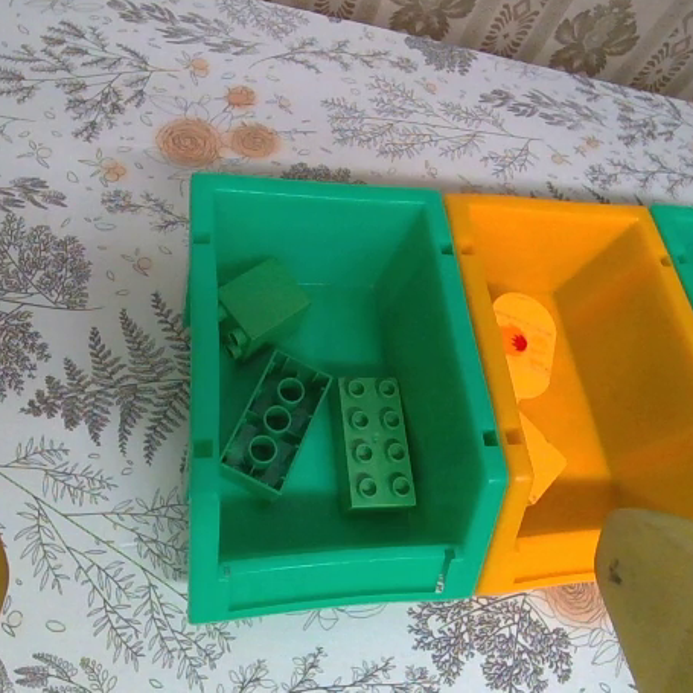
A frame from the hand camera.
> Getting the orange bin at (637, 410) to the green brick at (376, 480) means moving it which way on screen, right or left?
Left
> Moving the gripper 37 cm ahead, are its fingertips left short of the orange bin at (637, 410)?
No
